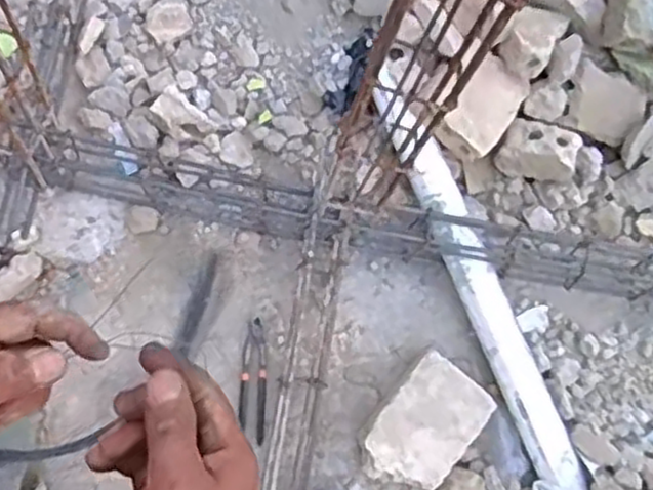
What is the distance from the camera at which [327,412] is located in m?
1.373

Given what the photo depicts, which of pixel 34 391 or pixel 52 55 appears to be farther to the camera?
pixel 52 55

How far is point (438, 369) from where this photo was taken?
1.344 meters

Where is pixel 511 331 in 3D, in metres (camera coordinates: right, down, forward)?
(0.329, 0.154, 1.377)

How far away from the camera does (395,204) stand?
1.391 m

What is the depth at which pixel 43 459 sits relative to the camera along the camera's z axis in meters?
1.273

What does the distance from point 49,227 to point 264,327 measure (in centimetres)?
42.7

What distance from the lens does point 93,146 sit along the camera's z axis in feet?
4.485

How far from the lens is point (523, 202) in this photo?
1488 mm

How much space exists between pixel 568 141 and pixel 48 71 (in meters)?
0.963

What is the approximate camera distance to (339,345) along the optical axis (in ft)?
4.605

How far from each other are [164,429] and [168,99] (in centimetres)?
106.7

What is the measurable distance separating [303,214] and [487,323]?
1.255 ft

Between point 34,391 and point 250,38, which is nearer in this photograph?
point 34,391

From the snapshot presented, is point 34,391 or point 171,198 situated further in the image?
point 171,198

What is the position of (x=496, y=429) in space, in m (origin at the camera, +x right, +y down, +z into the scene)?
(0.299, 0.323, 1.359)

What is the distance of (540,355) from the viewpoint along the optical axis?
4.612 feet

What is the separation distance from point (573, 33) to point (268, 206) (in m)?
0.640

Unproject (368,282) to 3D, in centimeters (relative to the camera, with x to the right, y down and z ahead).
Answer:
(7.8, 7.0, 143.3)

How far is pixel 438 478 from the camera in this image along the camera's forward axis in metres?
1.314

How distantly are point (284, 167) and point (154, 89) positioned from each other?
0.289m
